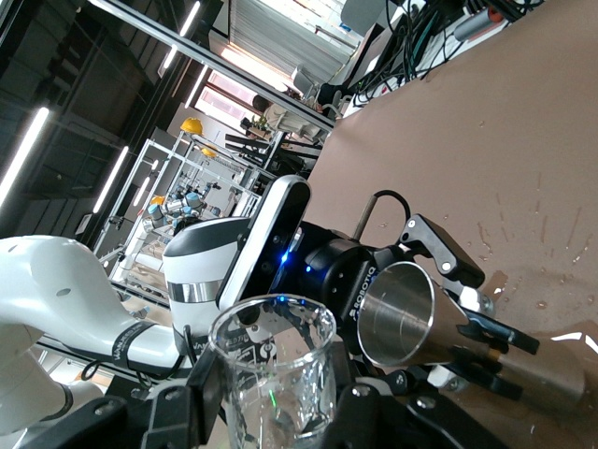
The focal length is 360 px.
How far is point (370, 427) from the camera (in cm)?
9.1
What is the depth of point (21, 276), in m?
0.40
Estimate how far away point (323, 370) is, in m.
0.13
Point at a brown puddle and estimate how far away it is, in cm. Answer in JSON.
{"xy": [519, 426], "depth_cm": 26.6}
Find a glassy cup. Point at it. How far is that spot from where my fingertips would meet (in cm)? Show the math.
Where the fingertips would meet: at (277, 357), depth ≈ 16.4 cm
Glassy cup: at (273, 339), depth ≈ 16.3 cm
Ahead = object depth - fingertip depth = 16.3 - 16.4 = -0.1 cm
Right of the fingertips ≈ -0.2 cm
Down from the fingertips ≈ -0.9 cm
Straight-line distance = √(ahead² + right² + down²) = √((-0.1)² + (-0.2)² + (-0.9)²) = 0.9 cm
